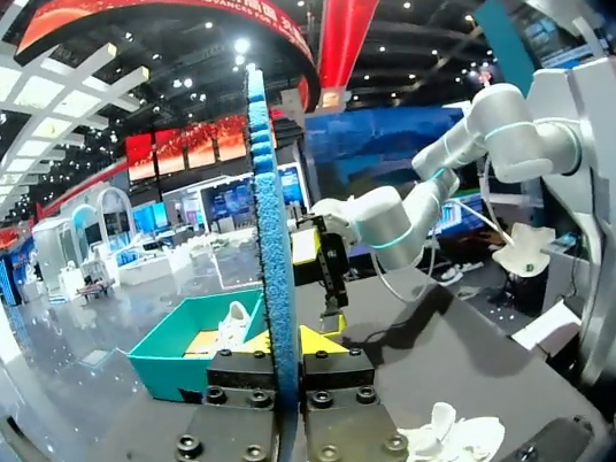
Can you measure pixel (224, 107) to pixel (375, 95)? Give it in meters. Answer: About 4.624 m
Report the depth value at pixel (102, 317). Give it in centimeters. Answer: About 301.5 cm
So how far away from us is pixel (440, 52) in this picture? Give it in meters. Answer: About 4.604 m
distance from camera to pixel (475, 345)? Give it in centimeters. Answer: About 42.3 cm
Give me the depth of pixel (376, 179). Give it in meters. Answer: About 2.288 m
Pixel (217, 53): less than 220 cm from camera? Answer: Nope
